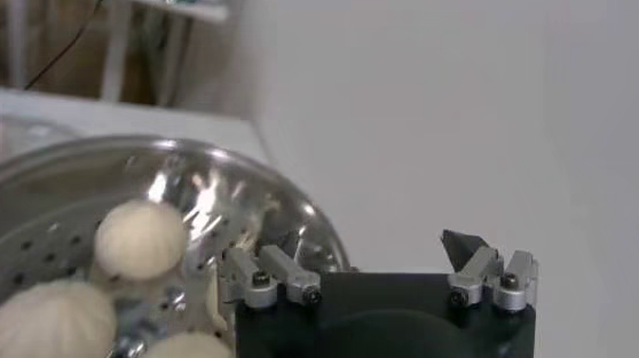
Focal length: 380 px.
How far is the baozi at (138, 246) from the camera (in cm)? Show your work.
True span ≈ 6.8 cm
Opposite edges: (131, 280), (149, 202)
Span in pixels = √((149 − 131)² + (280 − 202)²) = 80 px
Depth = focal length × true span ÷ span in pixels = 380 × 6.8 ÷ 80 = 32.3 cm
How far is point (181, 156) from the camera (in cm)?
40.2
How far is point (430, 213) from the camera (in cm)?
47.5
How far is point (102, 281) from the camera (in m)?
0.317
